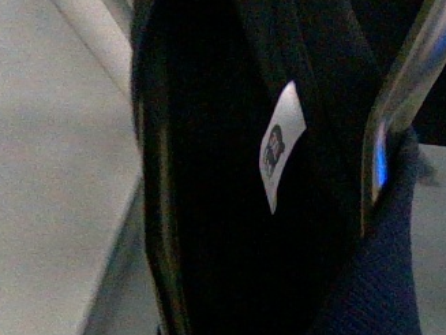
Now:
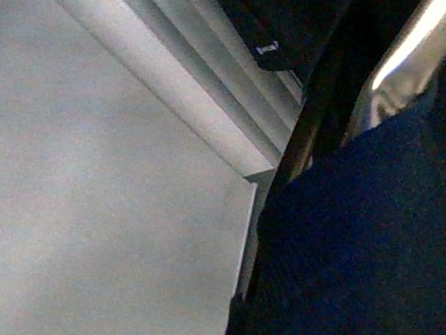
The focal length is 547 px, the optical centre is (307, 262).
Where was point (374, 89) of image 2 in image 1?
moved
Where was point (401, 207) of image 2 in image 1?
moved
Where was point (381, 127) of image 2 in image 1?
moved
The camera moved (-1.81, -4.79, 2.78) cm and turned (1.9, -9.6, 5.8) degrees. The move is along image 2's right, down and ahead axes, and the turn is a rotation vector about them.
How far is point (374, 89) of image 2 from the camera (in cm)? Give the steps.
Match in image 1: it moved, so can't triangulate
Estimated depth ≈ 9.8 cm
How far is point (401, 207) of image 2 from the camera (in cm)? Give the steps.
Match in image 1: it moved, so can't triangulate
Estimated depth ≈ 8.7 cm
